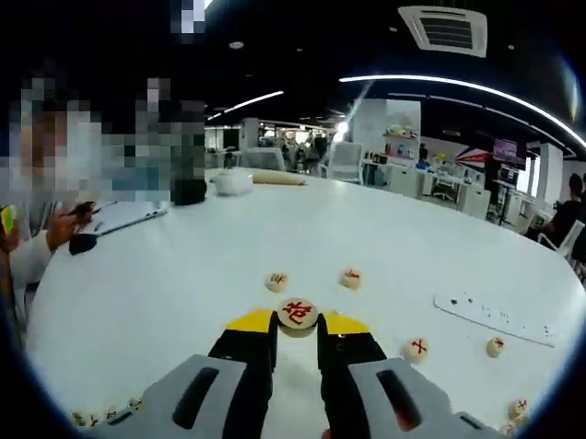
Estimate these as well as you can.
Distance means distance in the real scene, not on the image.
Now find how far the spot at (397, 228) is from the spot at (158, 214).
Roughly 62.9 centimeters in a straight line.
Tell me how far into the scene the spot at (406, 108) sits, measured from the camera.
About 289.1 centimeters.
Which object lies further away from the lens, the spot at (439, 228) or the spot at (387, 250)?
That's the spot at (439, 228).
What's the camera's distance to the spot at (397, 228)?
Approximately 40.8 centimeters.
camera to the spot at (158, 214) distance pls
The depth is 46.1 centimeters.
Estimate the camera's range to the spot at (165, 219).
Approximately 44.6 centimeters.
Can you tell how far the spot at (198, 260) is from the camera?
Looks like 28.3 centimeters.
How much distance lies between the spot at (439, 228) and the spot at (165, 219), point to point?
approx 73.3 centimeters
